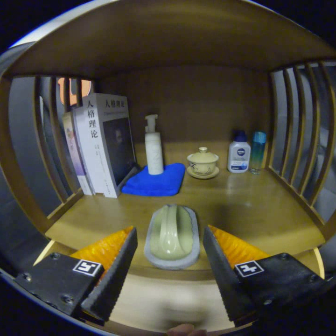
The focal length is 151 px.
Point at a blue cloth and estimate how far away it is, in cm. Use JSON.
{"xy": [153, 183], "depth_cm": 35.3}
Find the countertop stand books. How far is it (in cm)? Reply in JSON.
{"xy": [102, 144], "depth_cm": 28.1}
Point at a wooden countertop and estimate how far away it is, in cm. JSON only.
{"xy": [244, 210], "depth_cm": 25.6}
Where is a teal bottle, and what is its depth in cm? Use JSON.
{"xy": [258, 151], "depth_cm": 36.9}
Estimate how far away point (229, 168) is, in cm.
41.8
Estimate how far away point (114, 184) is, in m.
0.326
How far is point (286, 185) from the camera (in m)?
0.295
